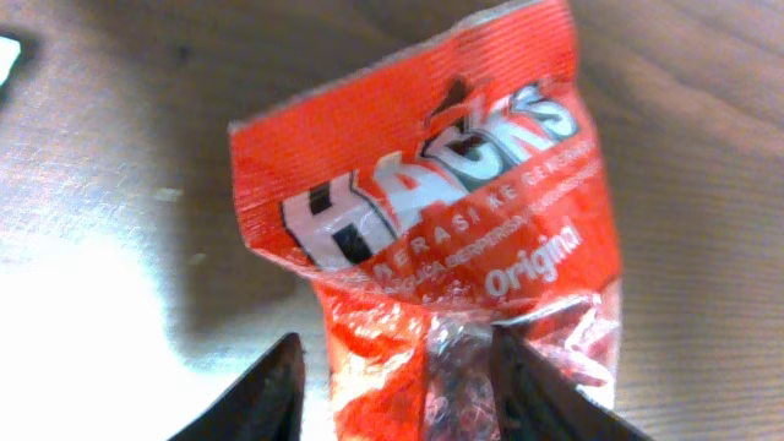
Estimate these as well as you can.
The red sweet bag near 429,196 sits 4 centimeters from the gripper's fingertips.
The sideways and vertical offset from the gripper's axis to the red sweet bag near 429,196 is 1 centimeter right and 4 centimeters up.
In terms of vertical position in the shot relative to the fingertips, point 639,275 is further up.
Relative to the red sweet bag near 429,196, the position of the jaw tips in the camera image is lower.
